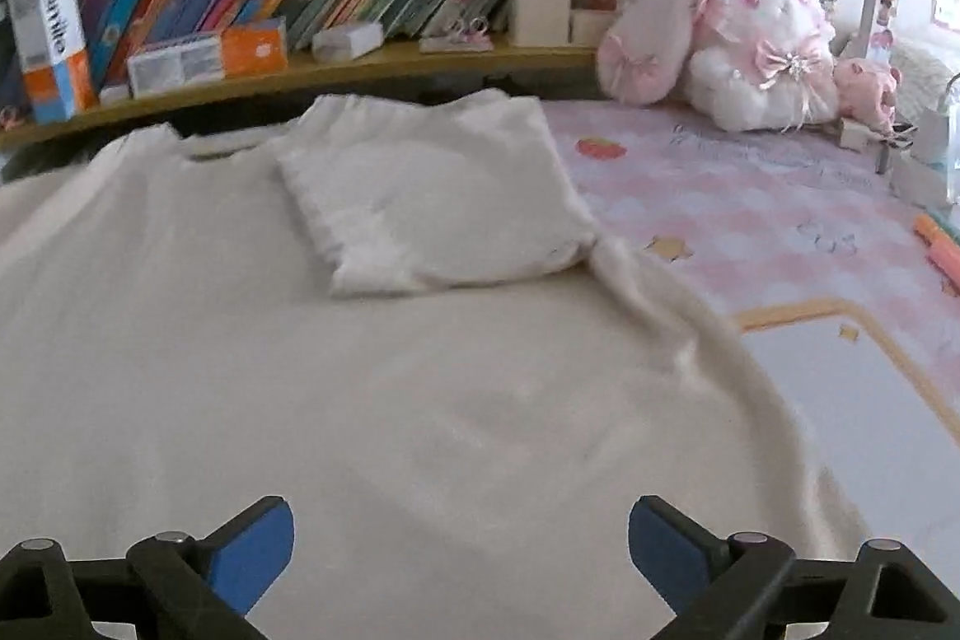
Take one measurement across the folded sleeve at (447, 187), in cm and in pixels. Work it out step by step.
Real span ~ 16.5 cm
Opposite edges: (294, 203), (567, 176)
Apparent span = sqrt((567 - 294)**2 + (203 - 176)**2) = 274 px
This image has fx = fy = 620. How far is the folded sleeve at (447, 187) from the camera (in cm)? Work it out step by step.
Depth = focal length * real span / apparent span = 620 * 16.5 / 274 = 37.3 cm
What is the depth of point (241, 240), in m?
0.333
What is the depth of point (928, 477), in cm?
20.0
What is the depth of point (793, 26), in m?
0.411
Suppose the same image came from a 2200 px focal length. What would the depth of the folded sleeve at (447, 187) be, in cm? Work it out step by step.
Depth = focal length * real span / apparent span = 2200 * 16.5 / 274 = 132.5 cm
